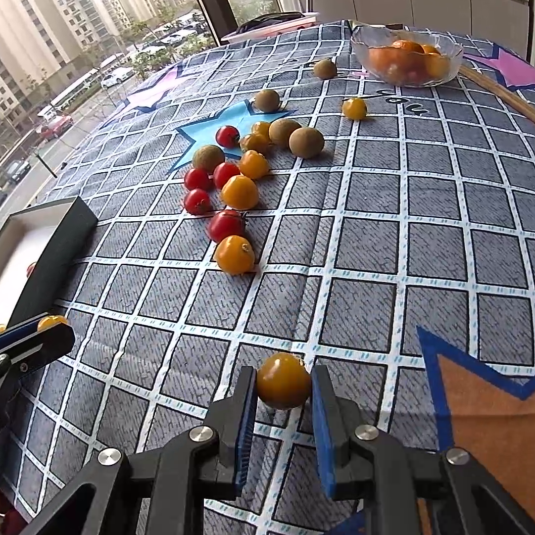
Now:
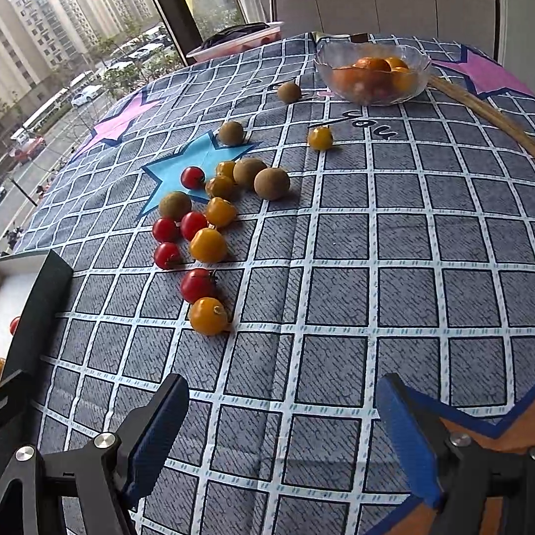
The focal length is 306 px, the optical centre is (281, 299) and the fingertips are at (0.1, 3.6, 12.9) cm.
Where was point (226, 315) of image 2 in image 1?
[253, 256]
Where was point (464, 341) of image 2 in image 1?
[492, 298]
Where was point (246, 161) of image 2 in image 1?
[281, 121]
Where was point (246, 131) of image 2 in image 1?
[281, 100]
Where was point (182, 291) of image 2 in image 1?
[210, 233]
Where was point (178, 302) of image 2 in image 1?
[205, 245]
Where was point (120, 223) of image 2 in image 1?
[150, 177]
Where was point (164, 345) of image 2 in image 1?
[185, 285]
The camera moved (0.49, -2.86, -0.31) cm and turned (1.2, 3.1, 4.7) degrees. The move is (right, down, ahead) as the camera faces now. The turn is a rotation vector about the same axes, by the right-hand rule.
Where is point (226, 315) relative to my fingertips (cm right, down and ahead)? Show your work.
Match in image 1: (253, 256)
Lens distortion: small
Without the rotation = (253, 256) rotated by (-1.2, -3.1, -4.7) degrees = (233, 265)
Shift in y = 265 − 315 = -50 px
Pixels from centre = 265 − 299 = -34 px
Depth = (focal length × move down − pixels from centre × move ahead) ÷ shift = (306 × (-2.86) − (-34) × (-0.31)) ÷ (-50) = (-875.16 − 10.54) ÷ (-50) = -885.7 ÷ (-50) = 17.7 cm
Right of the camera = (x − centre x) × depth ÷ focal length = (226 − 281) × 17.7 ÷ 306 = -3.2 cm
Down from the camera = (y − centre y) × depth ÷ focal length = (315 − 299) × 17.7 ÷ 306 = 0.9 cm
From the fingertips = (right, down, depth) − fingertips = (-3.2, 0.9, 17.7) − (0.1, 3.6, 12.9) = (-3.3, -2.7, 4.8) cm
If I closed now, would that point be between the fingertips? no
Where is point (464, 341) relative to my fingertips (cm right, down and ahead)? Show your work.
Match in image 1: (492, 298)
Lens distortion: too large to triangulate
Depth ≈ 13.9 cm
Right of the camera ≈ 9.7 cm
Down from the camera ≈ 2.2 cm
From the fingertips = (right, down, depth) − fingertips = (9.7, 2.2, 13.9) − (0.1, 3.6, 12.9) = (9.6, -1.4, 1.0) cm
If I closed now, would that point be between the fingertips? no
